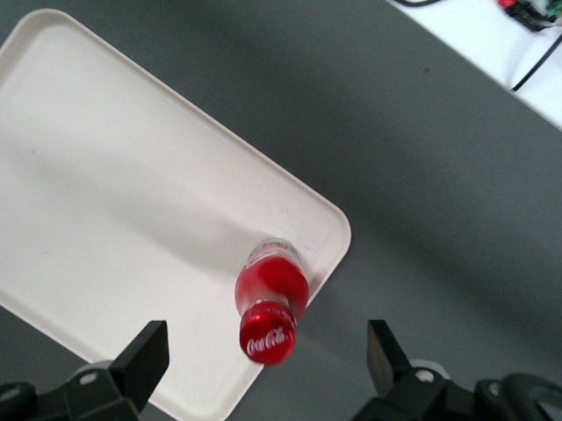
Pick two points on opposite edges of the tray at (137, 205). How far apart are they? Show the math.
True size ≈ 27.3 cm
Opposite edges: (43, 332), (201, 111)
Apparent size = √((201 - 43)² + (332 - 111)²) = 272 px
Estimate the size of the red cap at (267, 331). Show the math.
True size ≈ 3.1 cm
Opposite edges: (267, 301), (267, 364)
Apparent size = 364 - 301 = 63 px
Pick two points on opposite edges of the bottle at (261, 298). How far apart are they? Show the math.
True size ≈ 4.8 cm
Opposite edges: (235, 290), (304, 311)
Apparent size = √((304 - 235)² + (311 - 290)²) = 72 px
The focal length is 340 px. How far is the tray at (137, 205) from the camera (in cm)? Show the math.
Depth = focal length × true size / apparent size = 340 × 27.3 / 272 = 34.1 cm
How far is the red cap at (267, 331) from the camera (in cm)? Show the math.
Depth = focal length × true size / apparent size = 340 × 3.1 / 63 = 16.7 cm
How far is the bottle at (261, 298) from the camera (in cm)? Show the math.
Depth = focal length × true size / apparent size = 340 × 4.8 / 72 = 22.7 cm
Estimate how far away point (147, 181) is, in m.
0.335
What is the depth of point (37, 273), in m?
0.334
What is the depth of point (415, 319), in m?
0.358
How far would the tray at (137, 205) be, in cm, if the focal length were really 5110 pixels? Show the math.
Depth = focal length × true size / apparent size = 5110 × 27.3 / 272 = 512.9 cm
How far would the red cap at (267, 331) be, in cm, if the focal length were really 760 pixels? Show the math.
Depth = focal length × true size / apparent size = 760 × 3.1 / 63 = 37.4 cm
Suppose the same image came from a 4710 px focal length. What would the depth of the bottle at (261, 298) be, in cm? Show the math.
Depth = focal length × true size / apparent size = 4710 × 4.8 / 72 = 314.0 cm
